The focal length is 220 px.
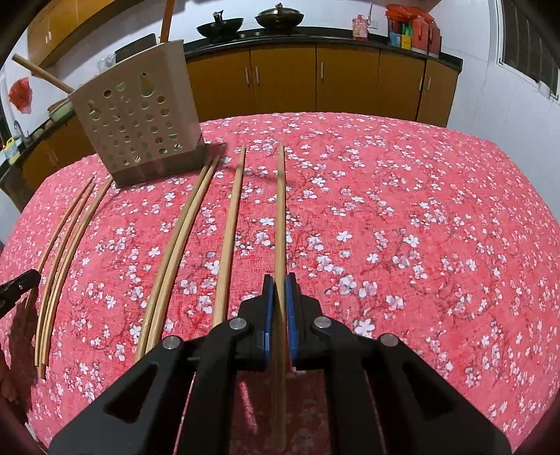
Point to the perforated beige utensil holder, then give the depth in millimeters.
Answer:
[137, 126], 167 millimeters

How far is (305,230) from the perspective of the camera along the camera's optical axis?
0.159 metres

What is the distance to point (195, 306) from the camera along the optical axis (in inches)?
4.86

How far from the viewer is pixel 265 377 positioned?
9.5 centimetres

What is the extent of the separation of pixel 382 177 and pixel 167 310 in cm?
21.9

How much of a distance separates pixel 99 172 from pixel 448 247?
46.9cm

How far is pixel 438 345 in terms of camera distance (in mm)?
91

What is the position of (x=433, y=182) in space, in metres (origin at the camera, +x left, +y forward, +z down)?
(-0.172, 0.193, -0.051)

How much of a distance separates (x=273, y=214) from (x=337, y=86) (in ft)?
4.349

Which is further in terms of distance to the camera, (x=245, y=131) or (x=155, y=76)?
(x=245, y=131)

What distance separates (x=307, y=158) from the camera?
0.222 meters

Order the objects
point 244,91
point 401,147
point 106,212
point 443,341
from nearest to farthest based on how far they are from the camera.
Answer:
point 443,341 → point 106,212 → point 401,147 → point 244,91

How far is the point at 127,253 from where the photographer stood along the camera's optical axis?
15.1 centimetres

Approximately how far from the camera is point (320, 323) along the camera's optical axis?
0.078 meters

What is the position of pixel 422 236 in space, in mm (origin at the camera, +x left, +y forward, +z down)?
(-115, 146, 7)

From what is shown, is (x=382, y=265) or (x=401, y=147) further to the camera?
(x=401, y=147)

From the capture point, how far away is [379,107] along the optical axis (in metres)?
1.208

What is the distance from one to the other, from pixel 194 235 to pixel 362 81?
1.431 metres
